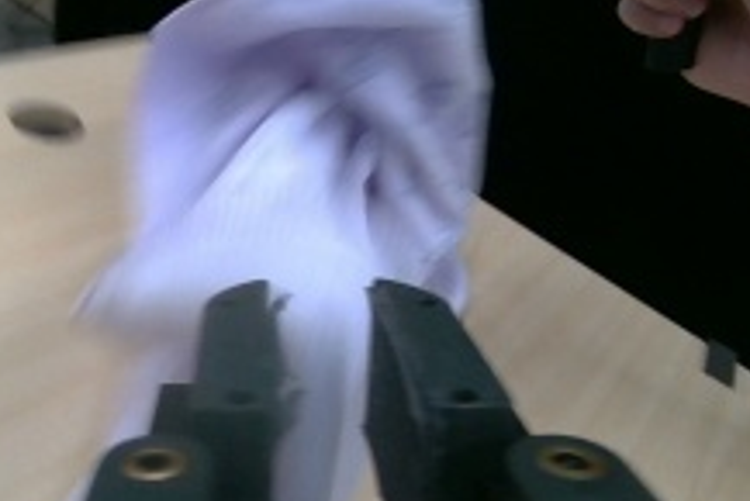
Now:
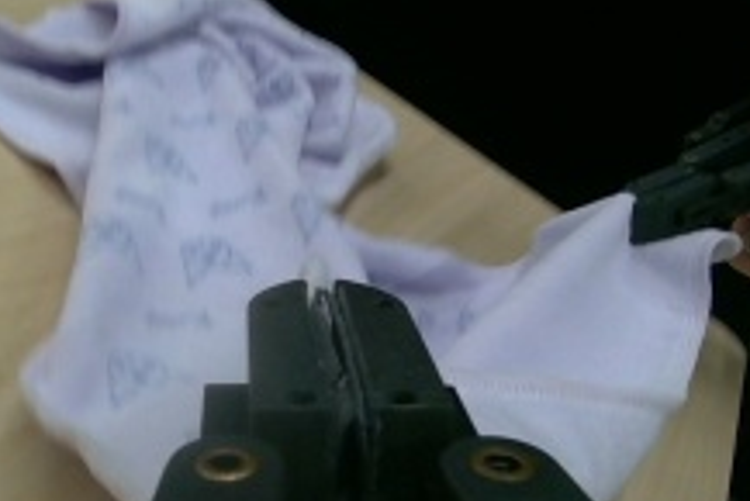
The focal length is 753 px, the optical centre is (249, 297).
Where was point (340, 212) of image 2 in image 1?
hidden
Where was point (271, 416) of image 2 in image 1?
on the gripper
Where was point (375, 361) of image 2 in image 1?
on the gripper
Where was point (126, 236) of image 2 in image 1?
hidden
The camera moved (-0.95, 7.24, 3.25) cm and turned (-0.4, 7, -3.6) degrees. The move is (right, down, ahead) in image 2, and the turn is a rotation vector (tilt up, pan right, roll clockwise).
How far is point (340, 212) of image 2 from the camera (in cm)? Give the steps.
Same point in image 1: hidden, so can't triangulate
Estimated depth ≈ 41.4 cm
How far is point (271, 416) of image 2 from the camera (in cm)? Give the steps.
Same point in image 1: it moves with the camera, so can't triangulate
Estimated depth ≈ 7.8 cm
